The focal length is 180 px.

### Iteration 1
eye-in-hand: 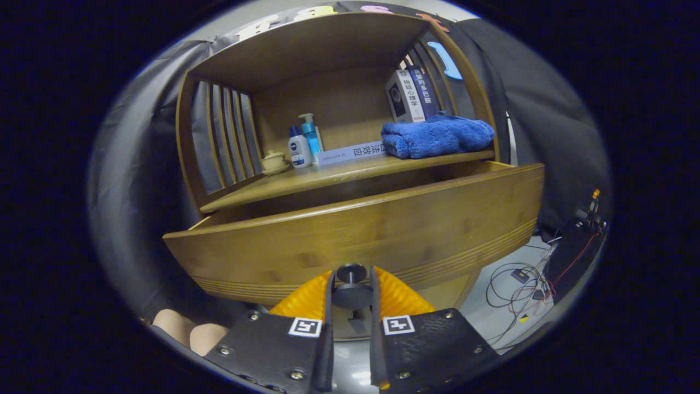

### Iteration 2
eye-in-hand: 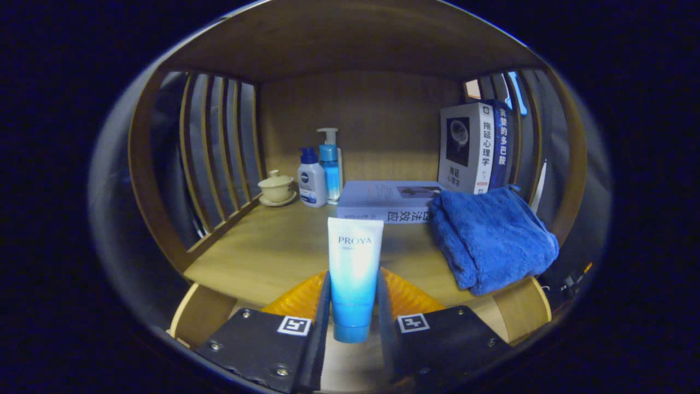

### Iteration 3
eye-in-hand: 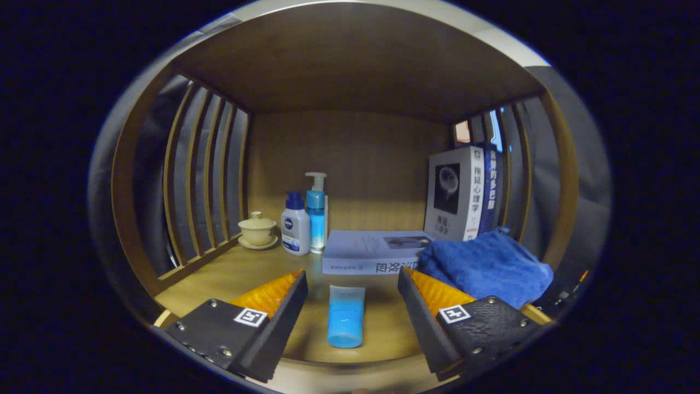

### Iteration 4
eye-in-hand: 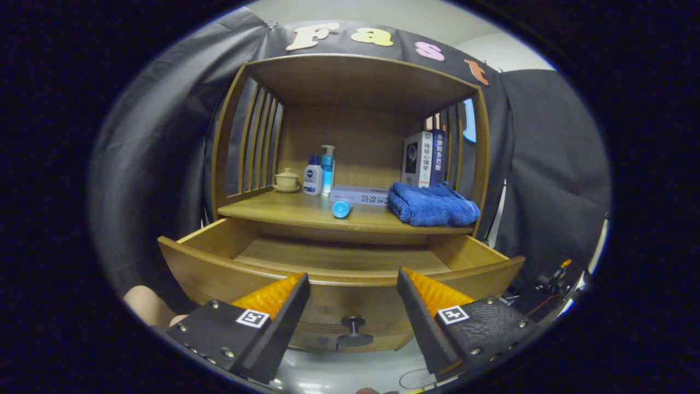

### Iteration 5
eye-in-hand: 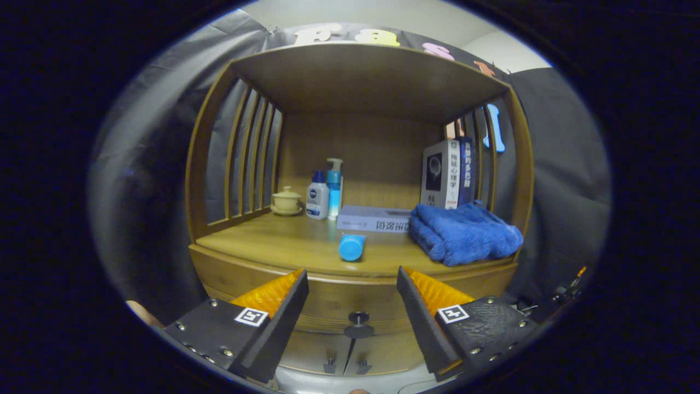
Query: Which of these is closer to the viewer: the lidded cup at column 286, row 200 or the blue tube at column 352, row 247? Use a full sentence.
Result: Checking the lidded cup at column 286, row 200 against the blue tube at column 352, row 247, the one with less depth is the blue tube.
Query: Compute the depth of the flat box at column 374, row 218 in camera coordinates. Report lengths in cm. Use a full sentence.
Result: From where the picture was taken, the flat box at column 374, row 218 is about 39.0 cm away.
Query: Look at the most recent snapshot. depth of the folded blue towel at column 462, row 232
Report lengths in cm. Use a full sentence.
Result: From where the picture was taken, the folded blue towel at column 462, row 232 is about 21.4 cm away.
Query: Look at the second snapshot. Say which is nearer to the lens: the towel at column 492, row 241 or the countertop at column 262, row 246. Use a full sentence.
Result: Comparing the towel at column 492, row 241 with the countertop at column 262, row 246, the nearer to the camera is the towel.
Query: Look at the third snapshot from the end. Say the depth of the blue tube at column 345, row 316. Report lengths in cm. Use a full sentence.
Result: The blue tube at column 345, row 316 lies at roughly 15.3 cm from the camera.
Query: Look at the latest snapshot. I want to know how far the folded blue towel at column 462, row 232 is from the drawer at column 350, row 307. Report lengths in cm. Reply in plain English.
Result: Straight-line distance, the folded blue towel at column 462, row 232 to the drawer at column 350, row 307: 18.7 cm.
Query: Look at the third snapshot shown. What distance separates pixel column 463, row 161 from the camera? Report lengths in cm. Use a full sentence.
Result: In camera coordinates, pixel column 463, row 161 has a depth of 27.6 cm.
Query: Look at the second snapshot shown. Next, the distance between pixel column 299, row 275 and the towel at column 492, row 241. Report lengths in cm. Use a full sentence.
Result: The actual distance between pixel column 299, row 275 and the towel at column 492, row 241 is close to 23.0 cm.
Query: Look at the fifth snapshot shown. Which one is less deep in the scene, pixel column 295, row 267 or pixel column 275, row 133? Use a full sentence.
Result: Checking pixel column 295, row 267 against pixel column 275, row 133, the one with less depth is pixel column 295, row 267.
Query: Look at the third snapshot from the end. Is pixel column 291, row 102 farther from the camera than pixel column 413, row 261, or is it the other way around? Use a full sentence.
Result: Measured from the camera, the farther of pixel column 291, row 102 and pixel column 413, row 261 is pixel column 291, row 102.
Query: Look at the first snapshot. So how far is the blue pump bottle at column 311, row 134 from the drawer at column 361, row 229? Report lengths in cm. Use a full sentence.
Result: The blue pump bottle at column 311, row 134 and the drawer at column 361, row 229 sit about 44.2 cm from each other.
